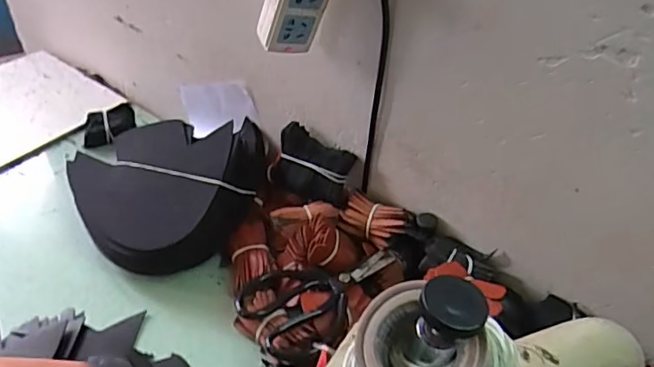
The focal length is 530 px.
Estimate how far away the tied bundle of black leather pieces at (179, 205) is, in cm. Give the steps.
Opposite edges: (67, 179), (265, 179)
True size: about 24.4 cm
Size in pixels = 265 - 67 = 198 px
Depth = focal length * true size / size in pixels = 530 * 24.4 / 198 = 65.3 cm
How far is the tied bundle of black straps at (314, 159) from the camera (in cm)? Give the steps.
Opposite edges: (280, 137), (358, 159)
True size: about 10.0 cm
Size in pixels = sqrt((358 - 280)^2 + (159 - 137)^2) = 81 px
Depth = focal length * true size / size in pixels = 530 * 10.0 / 81 = 65.4 cm
